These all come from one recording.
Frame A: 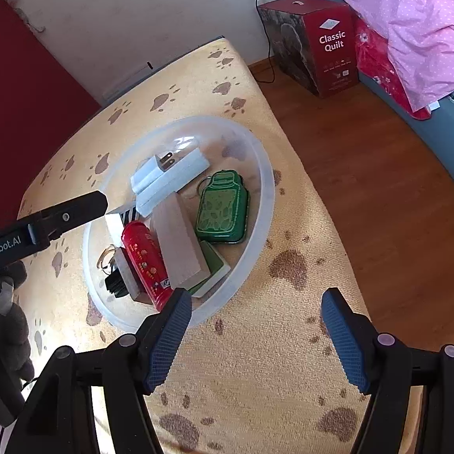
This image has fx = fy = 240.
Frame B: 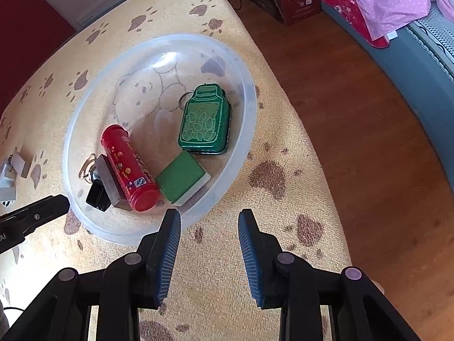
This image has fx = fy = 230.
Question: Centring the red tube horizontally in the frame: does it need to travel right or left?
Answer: Right

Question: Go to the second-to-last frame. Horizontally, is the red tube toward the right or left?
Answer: Left

